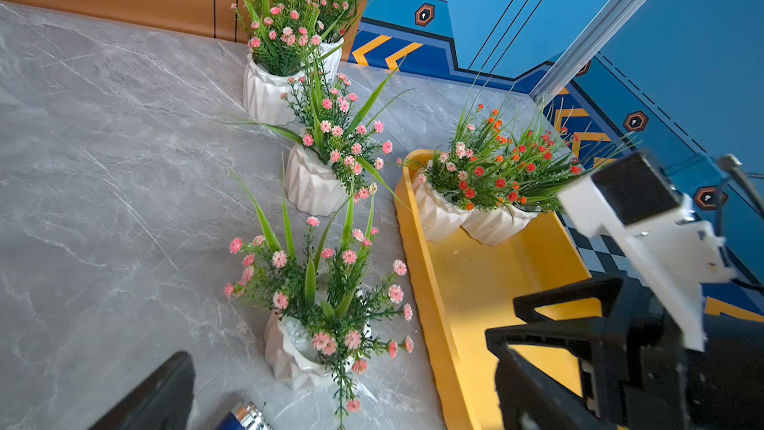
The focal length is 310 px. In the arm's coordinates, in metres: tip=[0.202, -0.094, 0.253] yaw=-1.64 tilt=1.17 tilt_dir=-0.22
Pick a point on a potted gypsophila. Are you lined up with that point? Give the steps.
Potted gypsophila: at (321, 339)
Where the gripper would land if lowered straight down: (261, 423)
Error right in the image ≈ 0.022 m
Error up in the image ≈ 0.039 m
Image right, in the arm's axes = (cos(yaw), sin(yaw)) = (cos(-1.64), sin(-1.64)) = (-0.069, -0.998)
Image up, in the arm's axes = (-sin(yaw), cos(yaw)) = (0.998, -0.069)
Move = error right × image right + error up × image up = 0.022 × (-0.069, -0.998) + 0.039 × (0.998, -0.069) = (0.037, -0.025) m
New position = tip + move = (0.202, -0.094) + (0.037, -0.025) = (0.239, -0.119) m
Distance to move = √(0.037² + (-0.025)²) = 0.045 m
Lined up (within 0.02 m)? 0.045 ≥ 0.02, so no
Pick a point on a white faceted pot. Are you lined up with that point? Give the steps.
White faceted pot: at (315, 190)
Where the gripper would land if lowered straight down: (261, 423)
Error right in the image ≈ 0.025 m
Error up in the image ≈ 0.217 m
Image right, in the arm's axes = (cos(yaw), sin(yaw)) = (cos(-1.64), sin(-1.64)) = (-0.069, -0.998)
Image up, in the arm's axes = (-sin(yaw), cos(yaw)) = (0.998, -0.069)
Move = error right × image right + error up × image up = 0.025 × (-0.069, -0.998) + 0.217 × (0.998, -0.069) = (0.215, -0.040) m
New position = tip + move = (0.202, -0.094) + (0.215, -0.040) = (0.417, -0.134) m
Distance to move = √(0.215² + (-0.040)²) = 0.219 m
Lined up (within 0.02 m)? 0.219 ≥ 0.02, so no
